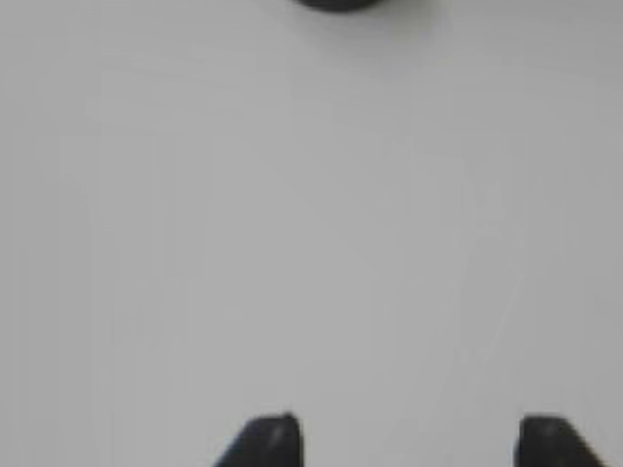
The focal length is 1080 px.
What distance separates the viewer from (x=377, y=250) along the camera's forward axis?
386 mm

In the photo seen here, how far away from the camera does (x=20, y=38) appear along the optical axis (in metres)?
0.45

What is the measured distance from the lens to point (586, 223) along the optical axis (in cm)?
39.6

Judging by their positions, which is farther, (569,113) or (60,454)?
(569,113)

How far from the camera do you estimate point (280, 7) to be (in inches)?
18.27

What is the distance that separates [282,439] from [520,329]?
266mm

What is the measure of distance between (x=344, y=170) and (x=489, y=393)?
106 millimetres

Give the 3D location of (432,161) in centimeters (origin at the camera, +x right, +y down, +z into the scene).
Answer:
(4.7, -2.8, 41.3)

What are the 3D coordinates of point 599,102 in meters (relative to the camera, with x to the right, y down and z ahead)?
(0.118, -0.054, 0.435)

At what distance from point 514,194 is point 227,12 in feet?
0.49

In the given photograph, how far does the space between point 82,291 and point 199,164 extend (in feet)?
0.22

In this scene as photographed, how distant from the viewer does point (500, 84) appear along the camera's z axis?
43.9 centimetres

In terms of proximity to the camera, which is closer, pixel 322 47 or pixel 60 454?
pixel 60 454

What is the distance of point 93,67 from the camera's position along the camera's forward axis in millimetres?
438

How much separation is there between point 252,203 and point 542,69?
140 mm

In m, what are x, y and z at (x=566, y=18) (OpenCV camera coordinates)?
(0.112, -0.094, 0.467)

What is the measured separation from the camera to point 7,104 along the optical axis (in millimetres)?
424

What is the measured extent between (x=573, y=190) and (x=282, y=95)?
12.1 cm

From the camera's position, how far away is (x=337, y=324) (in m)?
0.37

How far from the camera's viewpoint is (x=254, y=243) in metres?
0.39
